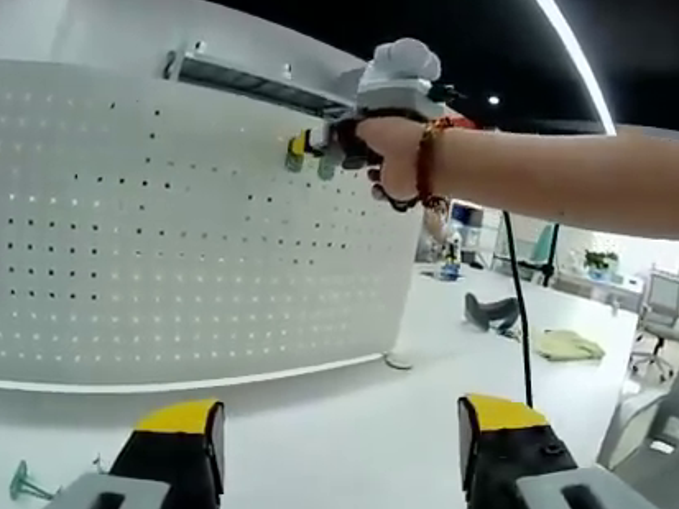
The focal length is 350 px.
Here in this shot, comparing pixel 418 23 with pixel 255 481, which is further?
pixel 418 23

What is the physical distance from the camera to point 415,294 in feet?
3.753

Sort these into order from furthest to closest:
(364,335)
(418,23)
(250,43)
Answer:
(418,23), (250,43), (364,335)

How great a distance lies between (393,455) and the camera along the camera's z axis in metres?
0.349

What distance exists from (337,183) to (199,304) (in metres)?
0.245

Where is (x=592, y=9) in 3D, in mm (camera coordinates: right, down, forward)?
(2124, -2001, 1741)

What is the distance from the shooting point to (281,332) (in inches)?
18.82

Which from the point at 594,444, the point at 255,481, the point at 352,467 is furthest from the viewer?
the point at 594,444

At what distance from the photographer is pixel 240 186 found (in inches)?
15.45

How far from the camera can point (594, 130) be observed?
3893 mm

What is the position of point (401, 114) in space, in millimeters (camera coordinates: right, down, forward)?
(55, -122, 284)

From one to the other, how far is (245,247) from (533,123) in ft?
18.620

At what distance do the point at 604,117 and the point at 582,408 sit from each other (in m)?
4.158

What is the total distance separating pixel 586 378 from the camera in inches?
22.83

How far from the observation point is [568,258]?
10.160 ft

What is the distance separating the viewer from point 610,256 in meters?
2.999

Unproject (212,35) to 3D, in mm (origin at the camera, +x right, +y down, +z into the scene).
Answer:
(-1071, -1843, 2372)

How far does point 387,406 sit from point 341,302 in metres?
0.173

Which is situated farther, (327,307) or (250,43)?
(250,43)

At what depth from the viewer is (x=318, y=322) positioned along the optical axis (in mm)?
514

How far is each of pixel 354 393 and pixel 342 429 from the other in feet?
0.313

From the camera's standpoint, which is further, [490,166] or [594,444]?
[594,444]

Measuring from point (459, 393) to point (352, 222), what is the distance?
32.7 centimetres
